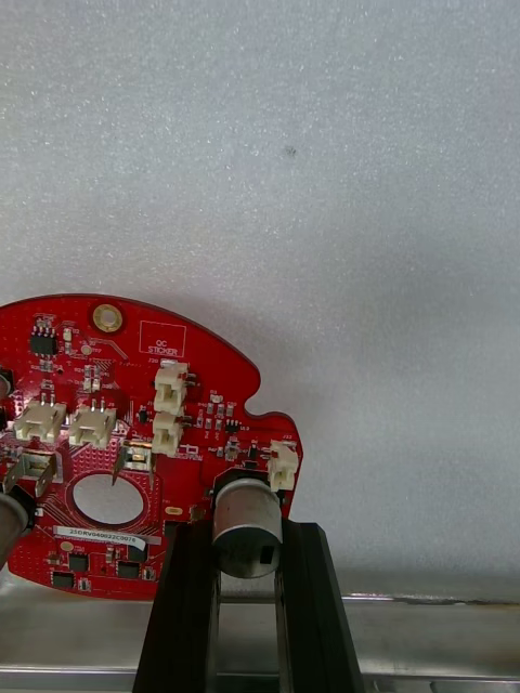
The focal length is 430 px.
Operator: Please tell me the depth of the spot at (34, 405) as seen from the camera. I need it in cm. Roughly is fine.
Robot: 11 cm
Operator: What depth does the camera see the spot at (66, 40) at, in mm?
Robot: 99 mm
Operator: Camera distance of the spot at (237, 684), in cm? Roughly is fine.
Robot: 14 cm
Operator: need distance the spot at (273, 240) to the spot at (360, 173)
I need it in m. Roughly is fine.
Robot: 0.03 m
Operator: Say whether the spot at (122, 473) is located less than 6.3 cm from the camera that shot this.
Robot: no
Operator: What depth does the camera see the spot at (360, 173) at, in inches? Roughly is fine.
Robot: 4 in
